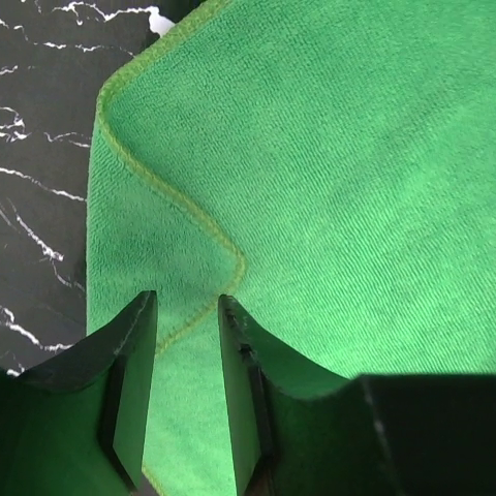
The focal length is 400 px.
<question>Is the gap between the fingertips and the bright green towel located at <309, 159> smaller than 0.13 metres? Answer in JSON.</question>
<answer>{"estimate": true}</answer>
